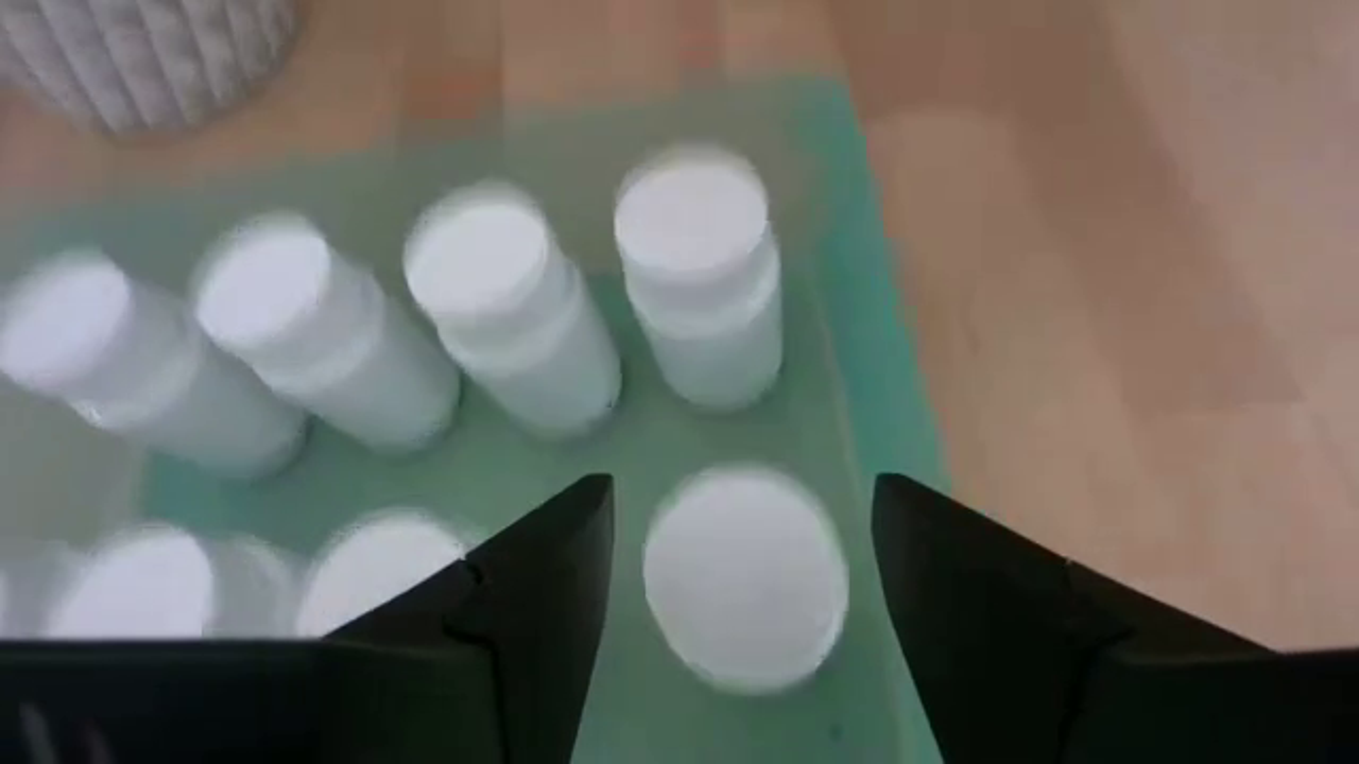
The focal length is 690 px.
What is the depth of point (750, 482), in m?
0.127
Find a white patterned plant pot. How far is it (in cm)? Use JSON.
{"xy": [139, 64], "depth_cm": 27.8}
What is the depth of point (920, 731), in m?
0.166
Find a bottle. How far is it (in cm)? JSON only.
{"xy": [294, 308], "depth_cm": 16.1}
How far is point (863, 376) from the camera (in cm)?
20.6
